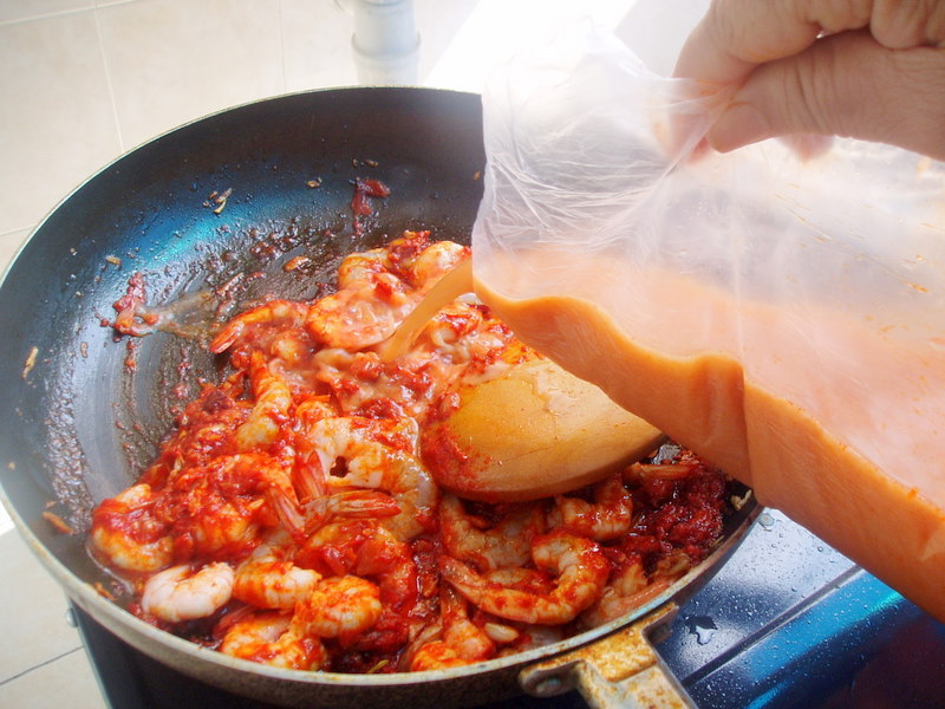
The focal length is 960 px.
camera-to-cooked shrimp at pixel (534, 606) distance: 308mm
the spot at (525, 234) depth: 303mm
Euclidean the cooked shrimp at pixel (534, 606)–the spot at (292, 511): 95mm
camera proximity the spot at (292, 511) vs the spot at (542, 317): The spot at (542, 317)
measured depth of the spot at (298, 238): 453mm
